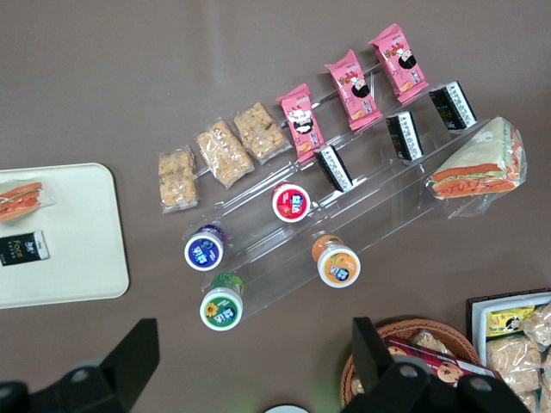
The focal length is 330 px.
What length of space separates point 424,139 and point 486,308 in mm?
368

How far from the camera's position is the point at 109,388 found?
0.091 metres

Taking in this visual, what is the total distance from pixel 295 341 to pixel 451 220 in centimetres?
40.8

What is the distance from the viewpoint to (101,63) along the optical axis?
59.6 cm

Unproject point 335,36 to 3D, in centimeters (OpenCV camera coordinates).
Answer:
(10.4, -31.6, 61.0)

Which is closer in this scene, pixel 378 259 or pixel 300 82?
pixel 300 82

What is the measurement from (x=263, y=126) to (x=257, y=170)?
8.7 cm

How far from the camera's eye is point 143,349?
0.405ft

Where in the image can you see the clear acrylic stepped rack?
(284, 232)

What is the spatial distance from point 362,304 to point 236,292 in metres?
0.347

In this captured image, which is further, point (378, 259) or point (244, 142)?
point (378, 259)

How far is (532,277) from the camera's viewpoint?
703 millimetres

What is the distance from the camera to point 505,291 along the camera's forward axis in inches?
27.74

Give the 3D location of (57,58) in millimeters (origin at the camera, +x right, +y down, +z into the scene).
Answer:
(-400, -267, 591)

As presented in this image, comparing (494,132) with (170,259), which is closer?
(494,132)

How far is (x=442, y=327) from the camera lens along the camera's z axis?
0.657 m

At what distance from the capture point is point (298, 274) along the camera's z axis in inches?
26.54

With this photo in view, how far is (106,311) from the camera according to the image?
66.4cm
